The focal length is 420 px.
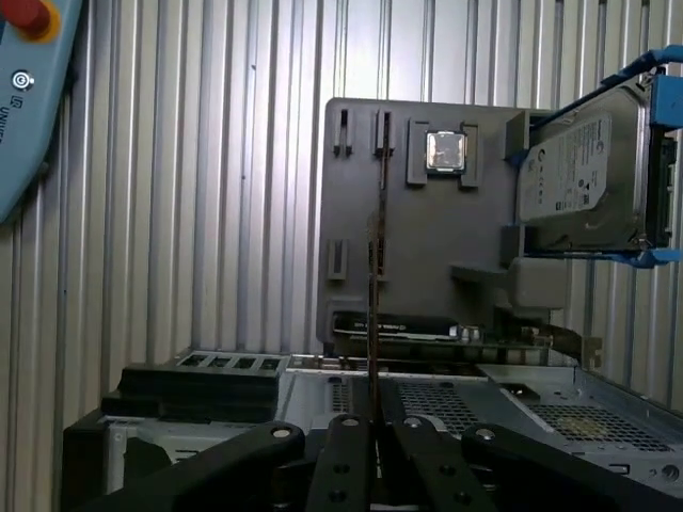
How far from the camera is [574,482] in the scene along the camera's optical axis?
0.083 meters

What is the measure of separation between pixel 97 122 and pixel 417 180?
0.936 ft

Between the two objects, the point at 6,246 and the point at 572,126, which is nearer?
the point at 572,126

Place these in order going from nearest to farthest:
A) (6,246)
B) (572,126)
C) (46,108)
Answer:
(572,126) → (46,108) → (6,246)

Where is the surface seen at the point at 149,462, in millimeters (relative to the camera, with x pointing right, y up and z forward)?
(-96, -101, 208)

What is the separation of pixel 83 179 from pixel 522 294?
14.42 inches

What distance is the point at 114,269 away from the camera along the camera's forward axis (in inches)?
14.58

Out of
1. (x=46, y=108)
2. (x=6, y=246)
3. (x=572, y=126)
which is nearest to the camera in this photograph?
(x=572, y=126)

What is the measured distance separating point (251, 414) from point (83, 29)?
364 millimetres

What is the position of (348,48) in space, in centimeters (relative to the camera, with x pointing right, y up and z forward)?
(0.5, 18.9, 37.4)

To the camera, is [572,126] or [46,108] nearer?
[572,126]

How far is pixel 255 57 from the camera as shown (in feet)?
1.219

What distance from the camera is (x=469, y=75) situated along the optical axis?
14.85 inches

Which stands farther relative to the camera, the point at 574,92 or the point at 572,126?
the point at 574,92

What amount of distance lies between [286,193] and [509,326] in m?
0.220

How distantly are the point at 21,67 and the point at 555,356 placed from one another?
516 mm

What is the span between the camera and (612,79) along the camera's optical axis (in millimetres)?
250

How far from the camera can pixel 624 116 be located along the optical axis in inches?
9.50

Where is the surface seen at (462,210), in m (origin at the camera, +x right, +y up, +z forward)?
(0.106, 0.044, 0.371)

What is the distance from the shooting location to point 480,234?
372 mm

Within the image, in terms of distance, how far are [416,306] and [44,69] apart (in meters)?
0.364

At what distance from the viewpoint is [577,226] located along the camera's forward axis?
0.280 metres

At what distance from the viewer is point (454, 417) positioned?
0.250 meters
